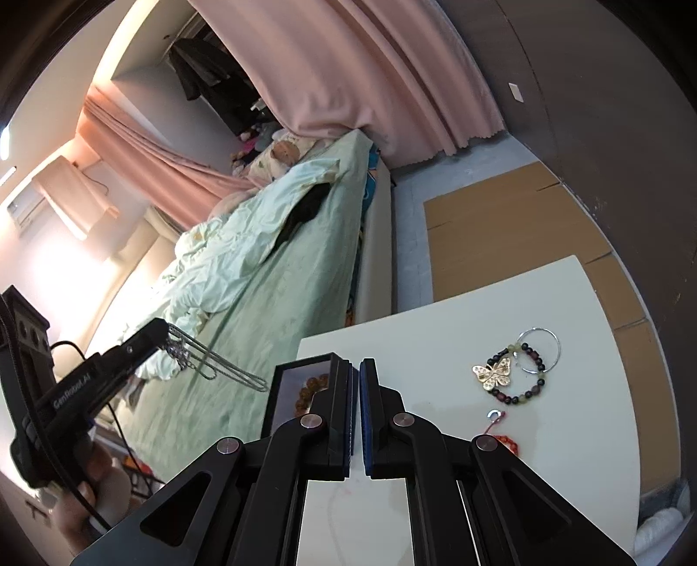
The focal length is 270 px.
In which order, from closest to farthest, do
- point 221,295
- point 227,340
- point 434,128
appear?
1. point 227,340
2. point 221,295
3. point 434,128

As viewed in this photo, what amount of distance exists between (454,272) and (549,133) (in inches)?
28.34

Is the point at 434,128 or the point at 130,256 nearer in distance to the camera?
the point at 434,128

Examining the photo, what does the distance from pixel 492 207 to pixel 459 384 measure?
0.999 metres

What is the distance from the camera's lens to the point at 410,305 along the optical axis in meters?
0.960

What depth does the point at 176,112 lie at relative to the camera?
1.526m

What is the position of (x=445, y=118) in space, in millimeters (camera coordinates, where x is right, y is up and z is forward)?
(516, 1005, 1177)

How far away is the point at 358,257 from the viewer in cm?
82.8

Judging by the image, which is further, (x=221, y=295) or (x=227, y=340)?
(x=221, y=295)

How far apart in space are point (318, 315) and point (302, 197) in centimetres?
44.2

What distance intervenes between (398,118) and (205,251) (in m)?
1.274

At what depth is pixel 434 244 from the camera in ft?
3.508

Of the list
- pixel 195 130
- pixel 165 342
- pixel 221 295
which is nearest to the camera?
pixel 165 342

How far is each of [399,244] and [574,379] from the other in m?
1.083

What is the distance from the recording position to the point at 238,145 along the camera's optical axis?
2116mm

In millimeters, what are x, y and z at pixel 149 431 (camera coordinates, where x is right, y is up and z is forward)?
(-731, -473, 671)

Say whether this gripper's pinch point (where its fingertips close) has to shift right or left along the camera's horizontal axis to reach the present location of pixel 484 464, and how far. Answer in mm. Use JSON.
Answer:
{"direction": "right", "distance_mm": 34}

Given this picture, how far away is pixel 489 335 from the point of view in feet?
0.874

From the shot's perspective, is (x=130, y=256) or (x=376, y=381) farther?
(x=130, y=256)

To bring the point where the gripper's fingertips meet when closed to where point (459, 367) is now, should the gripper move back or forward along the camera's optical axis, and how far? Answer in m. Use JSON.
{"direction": "forward", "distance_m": 0.139}

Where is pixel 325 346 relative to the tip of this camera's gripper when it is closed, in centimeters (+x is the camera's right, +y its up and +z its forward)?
(-4.3, -3.7, 28.6)

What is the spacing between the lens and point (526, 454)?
6.75 inches

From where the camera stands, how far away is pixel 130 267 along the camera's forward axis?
5.577 feet

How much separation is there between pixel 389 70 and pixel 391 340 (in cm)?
142.9

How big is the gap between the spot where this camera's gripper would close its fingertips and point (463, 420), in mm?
171

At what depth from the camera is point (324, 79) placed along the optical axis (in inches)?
42.40

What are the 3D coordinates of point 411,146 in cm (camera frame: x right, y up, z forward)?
(35.1, 90.8, 138.4)
